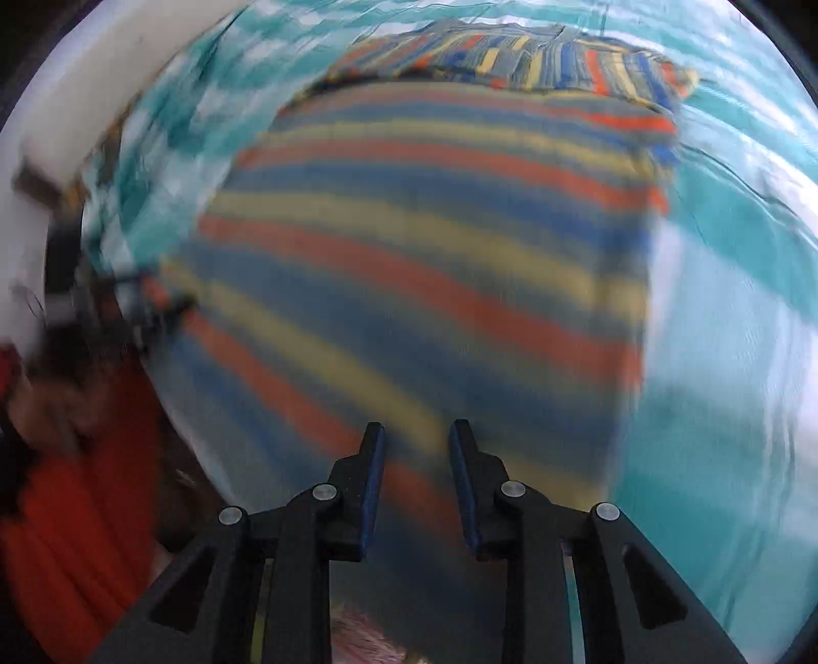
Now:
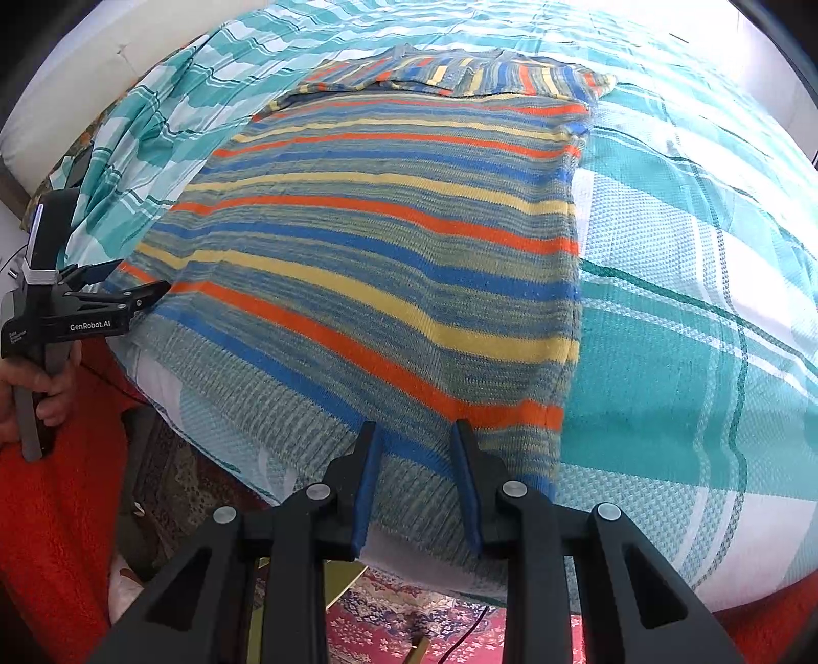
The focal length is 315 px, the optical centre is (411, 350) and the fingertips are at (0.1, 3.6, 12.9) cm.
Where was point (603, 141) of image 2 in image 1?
[691, 172]
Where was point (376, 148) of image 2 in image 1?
[412, 169]
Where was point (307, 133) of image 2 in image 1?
[336, 137]
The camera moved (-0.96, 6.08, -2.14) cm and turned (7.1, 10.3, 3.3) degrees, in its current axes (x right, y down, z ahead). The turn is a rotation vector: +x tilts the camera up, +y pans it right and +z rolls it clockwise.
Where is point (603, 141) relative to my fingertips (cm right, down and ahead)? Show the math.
Same point in image 1: (691, 172)
Lens distortion: too large to triangulate
Depth by eye ≈ 16.3 cm
Right of the camera ≈ 14.3 cm
Down from the camera ≈ -15.6 cm
Offset = (right, down, depth) − fingertips = (14.3, -15.6, 16.3) − (0.1, 3.6, 12.9) = (14.2, -19.2, 3.4) cm
Between the fingers? no
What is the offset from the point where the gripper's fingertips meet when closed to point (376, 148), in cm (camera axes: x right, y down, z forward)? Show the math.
Same point in image 1: (412, 169)
Lens distortion: too large to triangulate
Depth by eye ≈ 18.7 cm
Right of the camera ≈ -2.5 cm
Down from the camera ≈ -14.1 cm
Offset = (right, down, depth) − fingertips = (-2.5, -14.1, 18.7) − (0.1, 3.6, 12.9) = (-2.6, -17.7, 5.8) cm
Between the fingers? no
